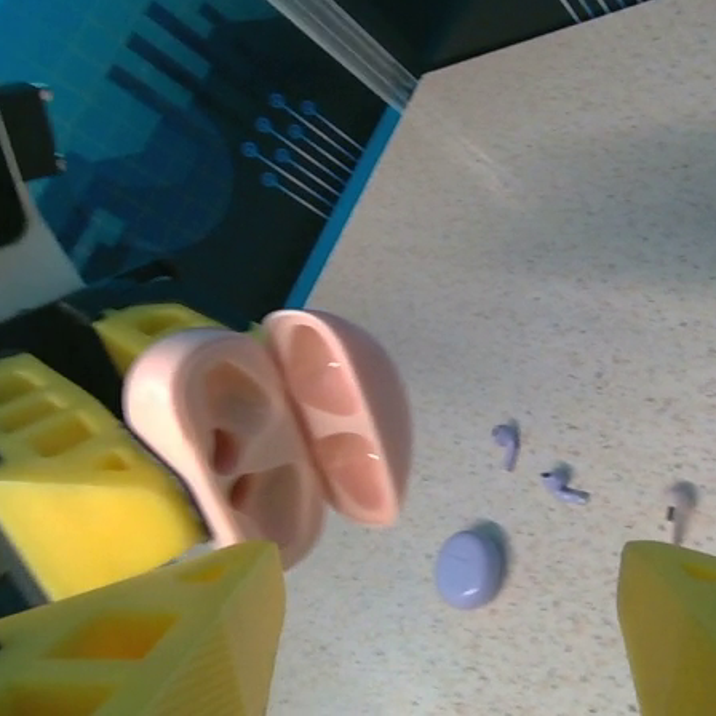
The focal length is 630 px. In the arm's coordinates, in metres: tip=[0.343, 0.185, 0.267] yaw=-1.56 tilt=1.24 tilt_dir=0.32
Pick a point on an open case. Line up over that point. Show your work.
Open case: at (286, 429)
Where the gripper would land: right of the picture
Error right in the picture: about -0.029 m
Error up in the picture: about 0.030 m
Picture right, in the arm's axes = (cos(yaw), sin(yaw)) = (cos(-1.56), sin(-1.56)) = (0.011, -1.000)
Picture up, in the arm's axes = (-sin(yaw), cos(yaw)) = (1.000, 0.011)
Move = error right * picture right + error up * picture up = -0.029 * (0.011, -1.000) + 0.030 * (1.000, 0.011) = (0.030, 0.029) m
Target = tip + move = (0.343, 0.185) + (0.030, 0.029) = (0.373, 0.214) m
Length of the move = sqrt(0.030^2 + 0.029^2) = 0.042 m
Lined up already (within 0.02 m)? 0.042 >= 0.02, so no
